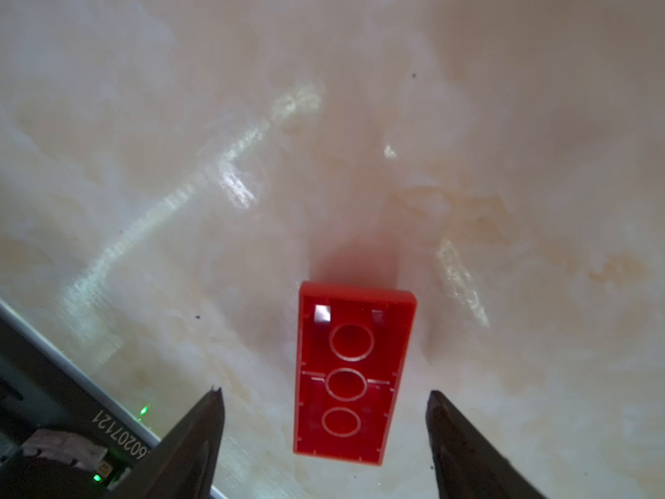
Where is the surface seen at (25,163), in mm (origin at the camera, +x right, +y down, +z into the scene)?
(-105, -27, 92)

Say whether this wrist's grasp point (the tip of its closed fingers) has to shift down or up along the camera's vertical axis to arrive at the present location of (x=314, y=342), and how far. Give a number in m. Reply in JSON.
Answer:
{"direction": "up", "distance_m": 0.023}

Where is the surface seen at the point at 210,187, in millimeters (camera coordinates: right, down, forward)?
(-40, -19, 90)

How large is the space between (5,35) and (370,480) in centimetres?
21.2

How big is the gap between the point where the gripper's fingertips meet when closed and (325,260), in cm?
4.6

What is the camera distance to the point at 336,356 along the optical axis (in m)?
0.09

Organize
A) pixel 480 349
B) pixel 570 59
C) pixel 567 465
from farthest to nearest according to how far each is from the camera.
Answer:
pixel 567 465, pixel 480 349, pixel 570 59

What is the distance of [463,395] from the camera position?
11.6cm

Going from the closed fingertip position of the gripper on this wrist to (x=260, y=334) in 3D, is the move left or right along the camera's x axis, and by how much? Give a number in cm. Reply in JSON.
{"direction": "left", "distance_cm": 2.5}

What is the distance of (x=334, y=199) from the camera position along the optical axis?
89 millimetres

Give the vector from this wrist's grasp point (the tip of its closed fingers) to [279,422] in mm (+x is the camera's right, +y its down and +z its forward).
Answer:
(-21, 26, 36)

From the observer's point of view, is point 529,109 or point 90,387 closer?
point 529,109

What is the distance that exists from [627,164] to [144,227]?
5.94 inches

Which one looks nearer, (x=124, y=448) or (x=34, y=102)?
(x=34, y=102)

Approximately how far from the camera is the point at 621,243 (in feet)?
0.29

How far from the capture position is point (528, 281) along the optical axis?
0.10 m

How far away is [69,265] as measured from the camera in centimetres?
10.6

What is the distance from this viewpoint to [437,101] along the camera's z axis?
0.252ft

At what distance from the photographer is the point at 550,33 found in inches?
2.73

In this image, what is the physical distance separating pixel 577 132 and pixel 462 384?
0.09 m

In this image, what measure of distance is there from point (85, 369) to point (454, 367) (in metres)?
0.16

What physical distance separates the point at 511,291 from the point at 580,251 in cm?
2.3

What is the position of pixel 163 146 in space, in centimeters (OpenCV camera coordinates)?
(-5.3, -3.1, 8.6)

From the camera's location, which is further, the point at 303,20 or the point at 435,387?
the point at 435,387

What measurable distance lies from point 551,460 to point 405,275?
10.9cm

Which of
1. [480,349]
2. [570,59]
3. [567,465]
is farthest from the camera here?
[567,465]

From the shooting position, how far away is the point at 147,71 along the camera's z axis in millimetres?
79
